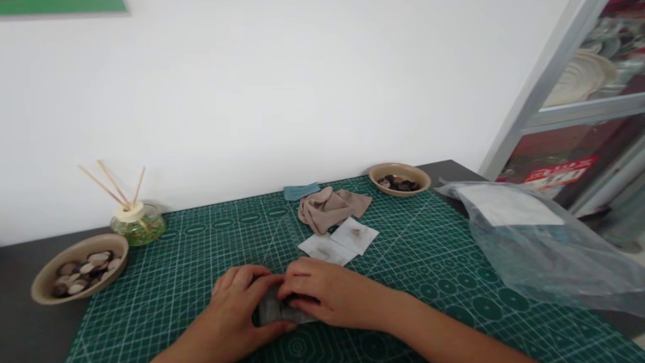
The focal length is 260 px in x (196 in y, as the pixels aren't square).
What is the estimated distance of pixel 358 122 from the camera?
4.339 ft

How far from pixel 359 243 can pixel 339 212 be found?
0.066m

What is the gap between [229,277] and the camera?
0.370 m

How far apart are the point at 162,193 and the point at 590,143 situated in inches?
65.46

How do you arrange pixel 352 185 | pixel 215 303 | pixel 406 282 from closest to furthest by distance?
1. pixel 215 303
2. pixel 406 282
3. pixel 352 185

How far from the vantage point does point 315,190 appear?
569mm

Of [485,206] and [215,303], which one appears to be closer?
[215,303]

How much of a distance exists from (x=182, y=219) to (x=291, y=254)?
0.221 meters

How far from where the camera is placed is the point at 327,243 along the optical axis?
0.462 m

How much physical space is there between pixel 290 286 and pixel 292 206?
0.206 m

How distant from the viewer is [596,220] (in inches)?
58.62

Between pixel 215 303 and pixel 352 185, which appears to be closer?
pixel 215 303

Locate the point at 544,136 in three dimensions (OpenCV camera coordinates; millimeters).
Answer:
(1074, -303, 1373)

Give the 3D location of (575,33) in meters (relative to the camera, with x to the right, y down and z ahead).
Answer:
(0.455, -0.353, 0.455)

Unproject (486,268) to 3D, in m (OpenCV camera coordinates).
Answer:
(0.224, 0.154, 0.442)

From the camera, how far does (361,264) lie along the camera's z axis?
43.7cm

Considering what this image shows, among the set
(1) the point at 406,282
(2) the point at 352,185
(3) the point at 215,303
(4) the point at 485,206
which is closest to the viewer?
(3) the point at 215,303

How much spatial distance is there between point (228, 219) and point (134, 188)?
175 mm

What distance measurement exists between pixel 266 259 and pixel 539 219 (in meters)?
0.434

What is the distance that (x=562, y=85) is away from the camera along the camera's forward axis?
66.8 cm

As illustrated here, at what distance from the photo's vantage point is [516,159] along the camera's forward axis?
162.9 centimetres

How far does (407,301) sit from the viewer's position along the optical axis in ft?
1.108
